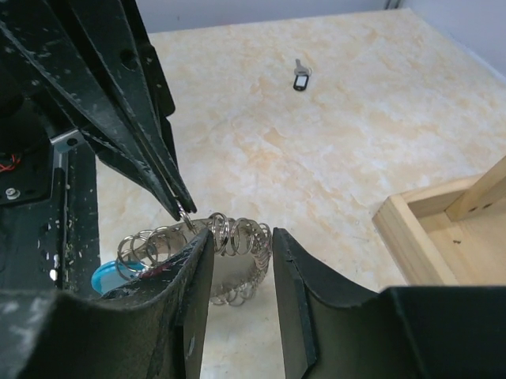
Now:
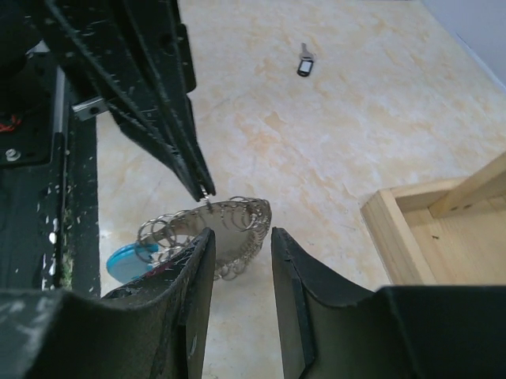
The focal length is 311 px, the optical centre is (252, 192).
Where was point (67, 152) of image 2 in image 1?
[68, 187]
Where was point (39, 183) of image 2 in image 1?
[39, 219]
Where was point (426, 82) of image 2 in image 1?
[426, 84]
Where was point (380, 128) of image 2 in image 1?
[384, 134]
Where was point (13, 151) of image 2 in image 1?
[12, 190]
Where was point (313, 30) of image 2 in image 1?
[306, 46]
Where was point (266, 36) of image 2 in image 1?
[259, 56]
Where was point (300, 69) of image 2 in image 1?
[295, 84]
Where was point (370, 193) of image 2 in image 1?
[380, 201]
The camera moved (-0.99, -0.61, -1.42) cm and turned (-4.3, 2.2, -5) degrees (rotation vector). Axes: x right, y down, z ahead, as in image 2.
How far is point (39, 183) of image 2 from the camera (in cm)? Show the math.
In image 1: (39, 219)
Lens distortion: small
Without the rotation = (39, 219) rotated by (4.3, -2.2, 5) degrees = (21, 176)
Shift in x = 21 - 39 = -18 px
Pixels from centre = 21 - 252 = -231 px
Depth = (focal length * move right - pixels from centre * move ahead) / shift = (311 * (-0.99) - (-231) * (-1.42)) / (-18) = (-307.89 - 328.02) / (-18) = -635.91 / (-18) = 35.3 cm
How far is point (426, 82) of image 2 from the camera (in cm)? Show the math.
In image 1: (426, 84)
Lens distortion: small
Without the rotation = (426, 84) rotated by (4.3, -2.2, 5) degrees = (425, 75)
Shift in y = 75 - 82 = -7 px, too small to triangulate
Estimated depth ~ 55.6 cm
